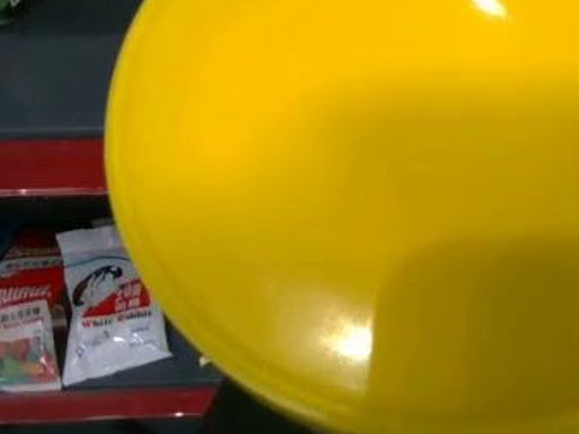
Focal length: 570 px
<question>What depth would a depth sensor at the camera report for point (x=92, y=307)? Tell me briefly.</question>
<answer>About 30.8 inches.</answer>
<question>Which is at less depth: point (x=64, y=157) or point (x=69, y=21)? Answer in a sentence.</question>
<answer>Point (x=64, y=157) is closest.</answer>
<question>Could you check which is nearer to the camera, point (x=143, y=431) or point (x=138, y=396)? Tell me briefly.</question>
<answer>Closer: point (x=138, y=396)</answer>
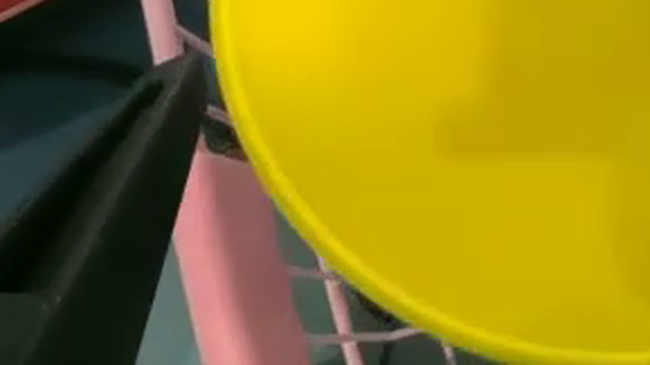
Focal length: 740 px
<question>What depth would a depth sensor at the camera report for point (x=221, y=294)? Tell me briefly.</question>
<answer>About 6.6 inches.</answer>
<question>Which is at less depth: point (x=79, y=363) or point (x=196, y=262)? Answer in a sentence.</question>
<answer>Point (x=79, y=363) is closest.</answer>
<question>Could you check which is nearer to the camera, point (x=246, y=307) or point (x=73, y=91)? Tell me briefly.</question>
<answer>Closer: point (x=246, y=307)</answer>
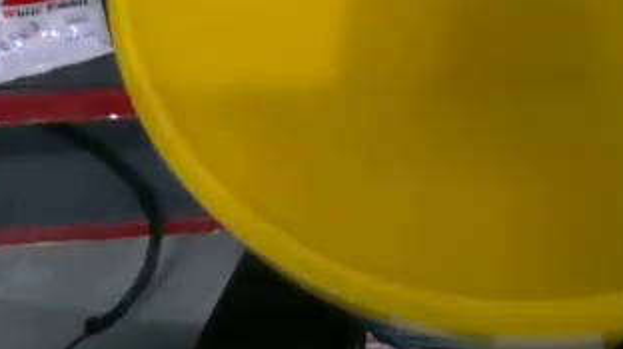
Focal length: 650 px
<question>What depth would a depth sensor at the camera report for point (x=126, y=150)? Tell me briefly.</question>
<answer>About 45.6 inches.</answer>
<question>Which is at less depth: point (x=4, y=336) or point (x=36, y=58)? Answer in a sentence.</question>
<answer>Point (x=36, y=58) is closest.</answer>
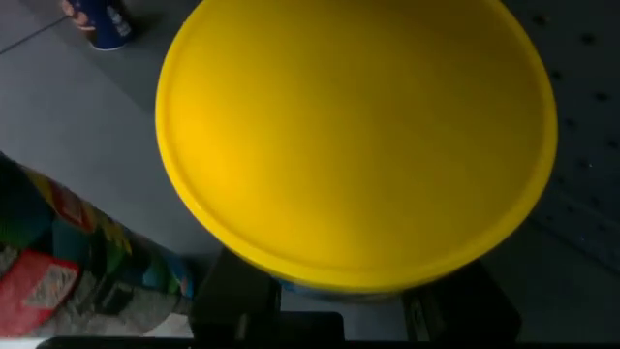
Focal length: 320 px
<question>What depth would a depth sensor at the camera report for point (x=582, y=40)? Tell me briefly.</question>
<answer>About 6.4 inches.</answer>
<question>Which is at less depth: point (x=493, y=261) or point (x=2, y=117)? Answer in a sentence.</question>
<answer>Point (x=493, y=261) is closest.</answer>
